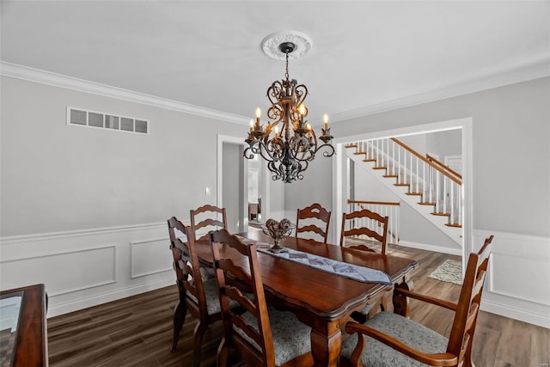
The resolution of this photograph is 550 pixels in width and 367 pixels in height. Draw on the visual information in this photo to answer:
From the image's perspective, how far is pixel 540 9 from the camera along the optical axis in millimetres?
1693

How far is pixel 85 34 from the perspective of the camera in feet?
6.48

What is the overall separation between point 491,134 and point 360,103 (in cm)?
152

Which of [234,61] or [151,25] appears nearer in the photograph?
[151,25]

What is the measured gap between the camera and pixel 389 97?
3.35m

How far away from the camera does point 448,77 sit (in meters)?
2.77

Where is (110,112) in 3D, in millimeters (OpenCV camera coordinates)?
(-1969, -853, 3094)

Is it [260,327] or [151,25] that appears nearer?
[260,327]

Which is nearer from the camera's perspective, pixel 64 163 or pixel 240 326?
pixel 240 326

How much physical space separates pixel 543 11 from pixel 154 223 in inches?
162

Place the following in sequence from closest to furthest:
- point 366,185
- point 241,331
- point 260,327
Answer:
1. point 260,327
2. point 241,331
3. point 366,185

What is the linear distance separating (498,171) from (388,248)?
300 centimetres

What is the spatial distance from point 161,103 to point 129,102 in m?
0.37

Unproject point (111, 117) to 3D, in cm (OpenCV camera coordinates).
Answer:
(-196, -79, 310)

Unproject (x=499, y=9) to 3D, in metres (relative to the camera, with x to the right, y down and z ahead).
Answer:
(1.47, -1.14, 1.69)

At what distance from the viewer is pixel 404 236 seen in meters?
5.76

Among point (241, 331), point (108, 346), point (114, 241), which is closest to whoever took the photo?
point (241, 331)

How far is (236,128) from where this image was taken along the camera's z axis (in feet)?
14.1

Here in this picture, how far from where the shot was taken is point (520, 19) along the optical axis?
70.8 inches

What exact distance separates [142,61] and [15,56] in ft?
3.56

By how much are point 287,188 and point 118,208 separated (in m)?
2.90

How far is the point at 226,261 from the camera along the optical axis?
4.69 feet

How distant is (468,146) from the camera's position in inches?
117
